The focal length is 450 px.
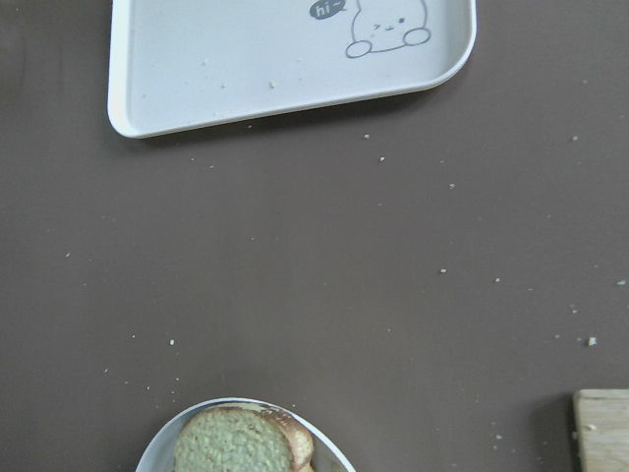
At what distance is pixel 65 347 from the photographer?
41.1cm

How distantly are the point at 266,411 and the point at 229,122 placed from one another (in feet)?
0.706

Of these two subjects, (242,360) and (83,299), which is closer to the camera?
(242,360)

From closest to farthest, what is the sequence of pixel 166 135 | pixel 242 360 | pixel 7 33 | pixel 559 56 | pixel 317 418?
pixel 559 56
pixel 317 418
pixel 242 360
pixel 166 135
pixel 7 33

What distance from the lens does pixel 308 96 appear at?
33.9cm

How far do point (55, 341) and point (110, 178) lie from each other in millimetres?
159

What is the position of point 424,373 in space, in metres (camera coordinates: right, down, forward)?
(0.069, 0.089, 0.291)

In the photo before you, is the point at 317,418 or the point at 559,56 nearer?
the point at 559,56

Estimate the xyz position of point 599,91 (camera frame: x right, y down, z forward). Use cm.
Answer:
(16.8, -8.4, 26.8)

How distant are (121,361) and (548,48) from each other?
39.5 cm

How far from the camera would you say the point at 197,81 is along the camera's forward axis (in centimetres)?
38.1

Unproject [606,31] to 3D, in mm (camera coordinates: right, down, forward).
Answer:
(173, -121, 269)

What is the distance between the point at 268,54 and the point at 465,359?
0.868 ft

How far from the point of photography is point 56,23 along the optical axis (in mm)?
460

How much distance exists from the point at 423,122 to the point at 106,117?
11.42 inches

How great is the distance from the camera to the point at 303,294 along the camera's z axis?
32.8 centimetres

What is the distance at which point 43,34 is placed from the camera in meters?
0.466

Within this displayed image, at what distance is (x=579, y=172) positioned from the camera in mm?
268

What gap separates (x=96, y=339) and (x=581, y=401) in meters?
0.368

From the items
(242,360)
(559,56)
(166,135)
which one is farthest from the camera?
(166,135)

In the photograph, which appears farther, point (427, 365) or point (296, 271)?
point (296, 271)

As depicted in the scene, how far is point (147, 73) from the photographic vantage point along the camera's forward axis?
1.320 ft

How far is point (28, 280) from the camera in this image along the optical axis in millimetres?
439
